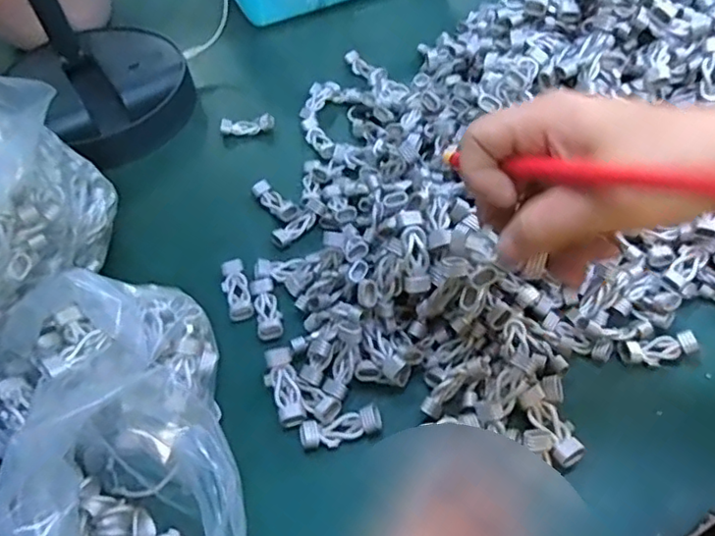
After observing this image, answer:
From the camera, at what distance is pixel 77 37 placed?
0.550 meters

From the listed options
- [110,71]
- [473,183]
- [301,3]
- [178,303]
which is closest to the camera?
[473,183]

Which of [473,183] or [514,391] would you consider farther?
[514,391]

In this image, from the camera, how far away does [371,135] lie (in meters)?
0.471

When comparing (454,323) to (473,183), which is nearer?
(473,183)

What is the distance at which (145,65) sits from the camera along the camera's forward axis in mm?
523

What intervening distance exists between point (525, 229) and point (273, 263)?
210mm

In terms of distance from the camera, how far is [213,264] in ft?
1.383

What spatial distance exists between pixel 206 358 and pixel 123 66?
1.014 ft

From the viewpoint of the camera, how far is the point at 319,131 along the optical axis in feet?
1.593

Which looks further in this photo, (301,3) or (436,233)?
(301,3)

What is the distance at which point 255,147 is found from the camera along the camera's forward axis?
491 mm

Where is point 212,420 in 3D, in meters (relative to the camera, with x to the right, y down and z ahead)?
(-0.082, 0.087, 0.339)

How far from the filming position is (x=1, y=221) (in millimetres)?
284

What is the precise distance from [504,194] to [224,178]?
11.11 inches

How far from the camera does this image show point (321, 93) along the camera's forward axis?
1.661ft

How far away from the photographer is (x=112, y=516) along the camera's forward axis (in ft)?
1.009

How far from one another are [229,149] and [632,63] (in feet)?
1.024

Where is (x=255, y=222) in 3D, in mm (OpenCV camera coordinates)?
(-75, -34, 440)

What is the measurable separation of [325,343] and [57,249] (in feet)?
0.510

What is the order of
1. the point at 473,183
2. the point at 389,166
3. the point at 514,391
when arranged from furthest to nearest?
the point at 389,166, the point at 514,391, the point at 473,183

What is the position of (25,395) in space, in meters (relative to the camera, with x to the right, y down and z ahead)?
(-0.176, 0.067, 0.320)

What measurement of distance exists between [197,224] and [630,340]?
314 millimetres
